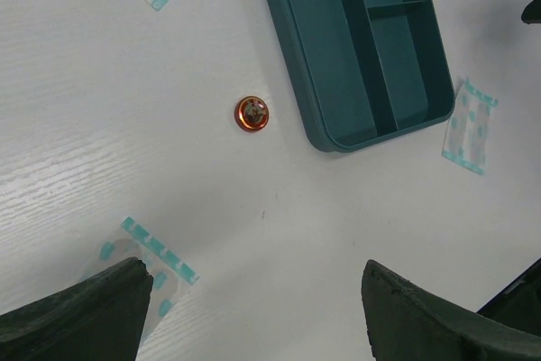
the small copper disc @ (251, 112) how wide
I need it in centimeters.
Probably around 2.6 centimeters.
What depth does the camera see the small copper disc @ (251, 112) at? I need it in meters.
The depth is 0.291 meters.
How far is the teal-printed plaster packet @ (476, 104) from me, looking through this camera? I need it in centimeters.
Close to 41.4 centimeters.
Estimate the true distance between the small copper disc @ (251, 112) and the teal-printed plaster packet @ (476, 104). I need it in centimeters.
Estimated: 27.0 centimeters.
